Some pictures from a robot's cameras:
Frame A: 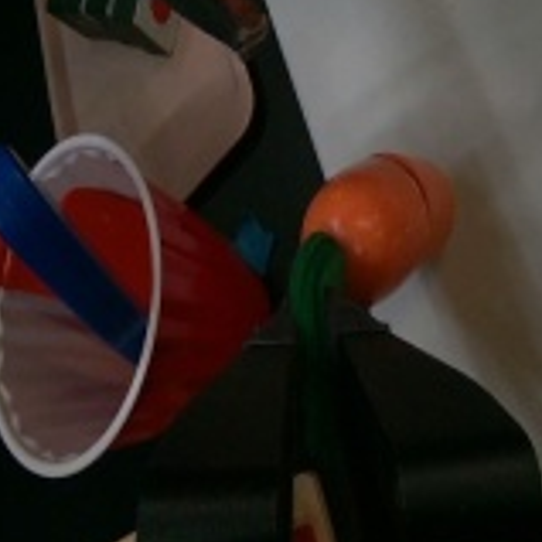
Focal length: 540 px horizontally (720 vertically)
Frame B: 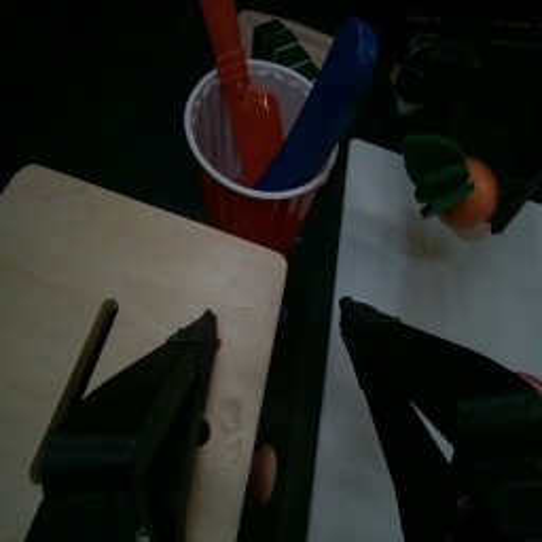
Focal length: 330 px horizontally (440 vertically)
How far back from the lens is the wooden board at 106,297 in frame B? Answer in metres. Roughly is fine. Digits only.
0.15
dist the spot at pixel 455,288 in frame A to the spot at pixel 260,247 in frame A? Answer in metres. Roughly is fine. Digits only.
0.11
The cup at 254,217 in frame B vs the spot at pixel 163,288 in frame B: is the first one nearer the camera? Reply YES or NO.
NO
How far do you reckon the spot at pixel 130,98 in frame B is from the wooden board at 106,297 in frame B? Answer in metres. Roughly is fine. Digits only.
0.25
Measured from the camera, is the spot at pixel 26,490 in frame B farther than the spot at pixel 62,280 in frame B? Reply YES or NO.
NO
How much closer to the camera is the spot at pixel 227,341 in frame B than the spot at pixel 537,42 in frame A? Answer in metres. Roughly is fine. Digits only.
0.08
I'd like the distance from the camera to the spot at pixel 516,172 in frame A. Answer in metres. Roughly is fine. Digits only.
0.23
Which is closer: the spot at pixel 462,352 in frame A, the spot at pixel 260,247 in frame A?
spot at pixel 462,352 in frame A
